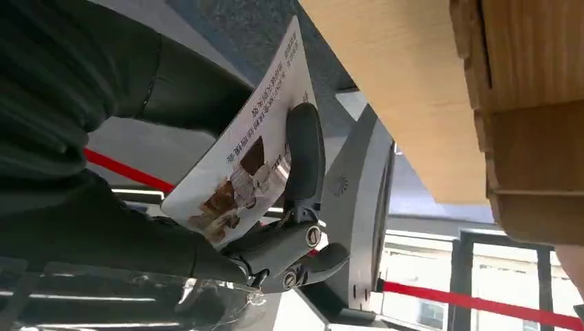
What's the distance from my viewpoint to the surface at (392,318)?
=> 3.07 meters
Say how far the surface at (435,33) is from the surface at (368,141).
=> 1.14 meters
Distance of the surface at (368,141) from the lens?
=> 1.34 meters
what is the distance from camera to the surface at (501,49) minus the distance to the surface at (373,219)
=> -1.17 meters
